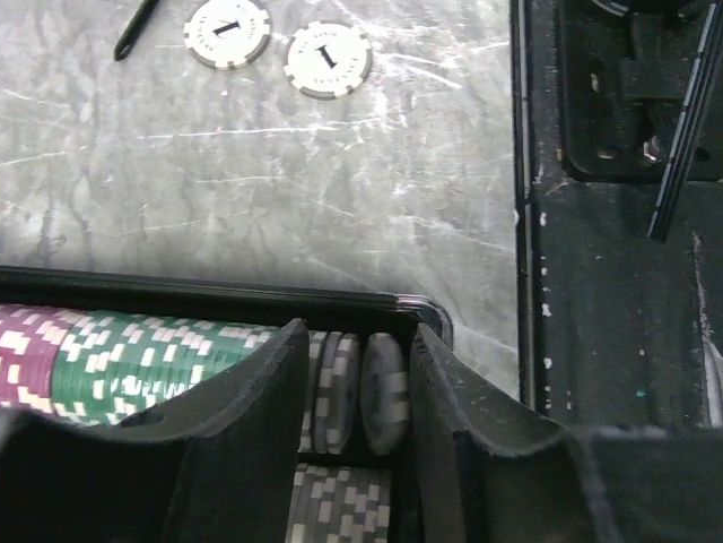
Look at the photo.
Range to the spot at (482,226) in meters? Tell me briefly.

0.203 m.

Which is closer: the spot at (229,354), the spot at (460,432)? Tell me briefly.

I'd say the spot at (460,432).

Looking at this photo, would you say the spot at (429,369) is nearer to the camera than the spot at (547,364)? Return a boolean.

true

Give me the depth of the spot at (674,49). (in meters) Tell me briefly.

I'd estimate 0.204 m.

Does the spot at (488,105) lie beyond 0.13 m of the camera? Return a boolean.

true

